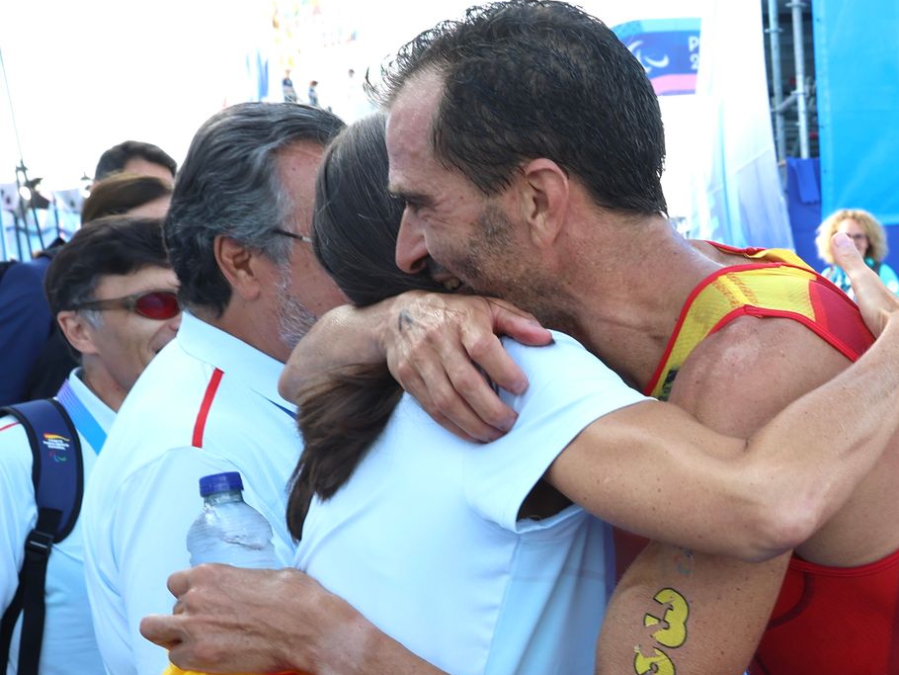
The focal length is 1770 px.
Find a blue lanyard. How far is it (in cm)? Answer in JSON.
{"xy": [81, 417], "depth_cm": 226.4}
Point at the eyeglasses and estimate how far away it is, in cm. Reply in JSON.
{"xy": [141, 304], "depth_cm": 244.4}
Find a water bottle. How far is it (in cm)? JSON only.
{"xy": [229, 527], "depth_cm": 148.2}
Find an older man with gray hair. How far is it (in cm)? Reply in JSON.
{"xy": [212, 372], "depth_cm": 185.3}
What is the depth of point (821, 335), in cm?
140.4
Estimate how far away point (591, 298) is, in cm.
148.0
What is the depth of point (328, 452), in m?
1.410
